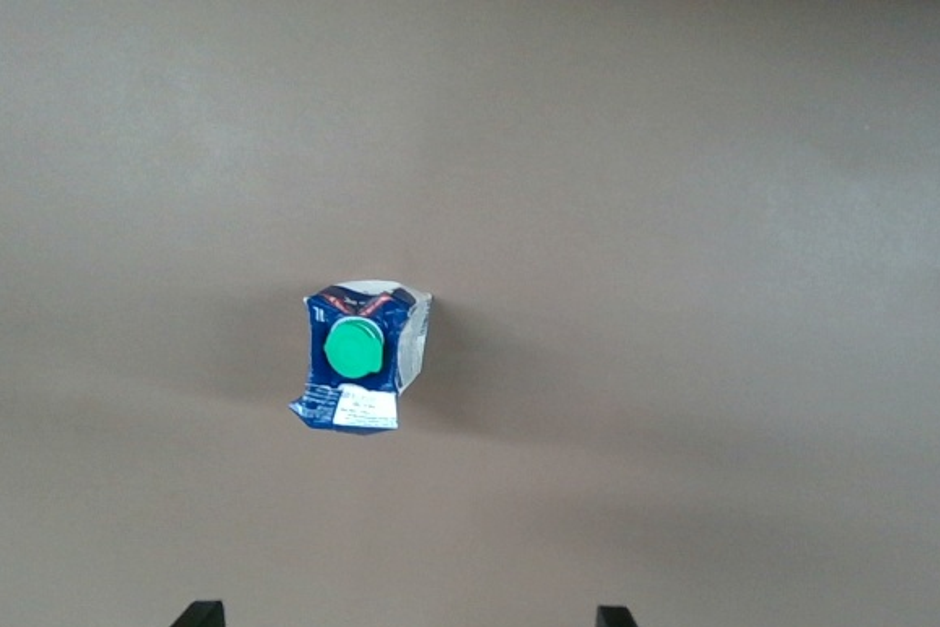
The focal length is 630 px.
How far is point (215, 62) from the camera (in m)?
0.502
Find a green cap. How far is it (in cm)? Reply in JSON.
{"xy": [354, 340], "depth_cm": 36.2}
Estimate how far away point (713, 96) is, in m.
0.505
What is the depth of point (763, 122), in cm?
50.9
